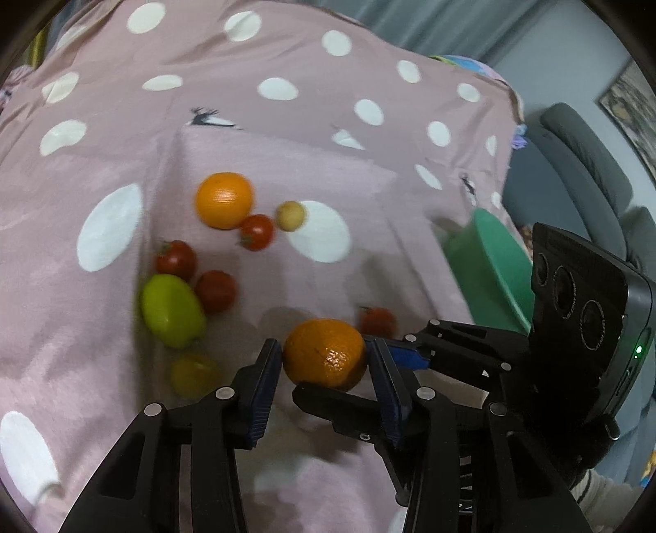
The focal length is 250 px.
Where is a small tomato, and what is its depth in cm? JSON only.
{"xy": [377, 322], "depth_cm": 18.9}
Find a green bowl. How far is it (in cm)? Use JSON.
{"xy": [488, 269], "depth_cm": 21.6}
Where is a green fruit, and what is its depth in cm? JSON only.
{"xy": [172, 310], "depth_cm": 11.6}
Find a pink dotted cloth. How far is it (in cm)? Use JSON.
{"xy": [245, 123], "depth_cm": 27.1}
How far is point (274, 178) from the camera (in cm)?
23.5
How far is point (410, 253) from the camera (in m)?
0.259
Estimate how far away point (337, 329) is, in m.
0.116
